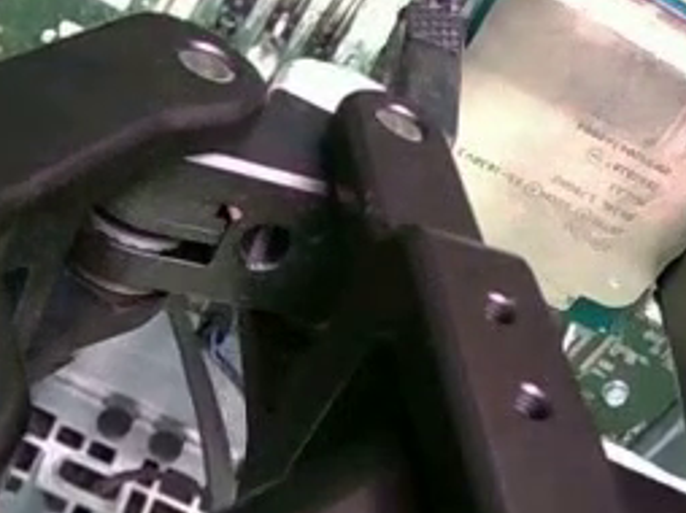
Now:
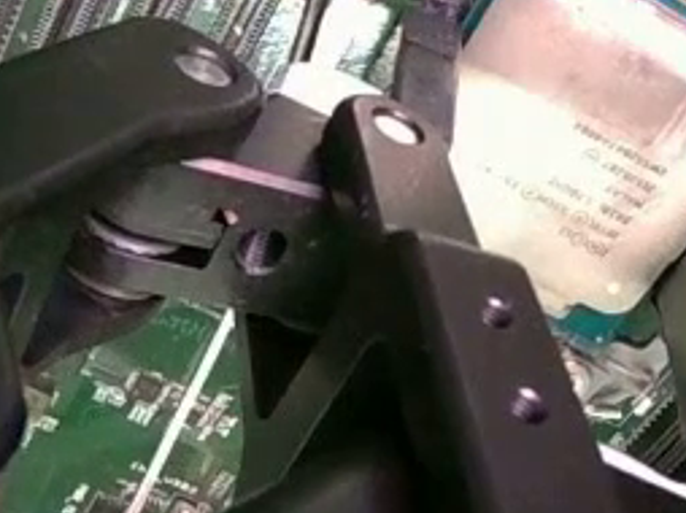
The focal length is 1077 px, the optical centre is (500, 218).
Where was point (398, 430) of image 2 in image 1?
on the gripper
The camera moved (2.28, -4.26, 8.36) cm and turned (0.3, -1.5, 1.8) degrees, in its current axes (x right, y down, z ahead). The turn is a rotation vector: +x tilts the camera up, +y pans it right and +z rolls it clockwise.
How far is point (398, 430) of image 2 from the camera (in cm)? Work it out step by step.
Match in image 1: it moves with the camera, so can't triangulate
Depth: about 8.1 cm
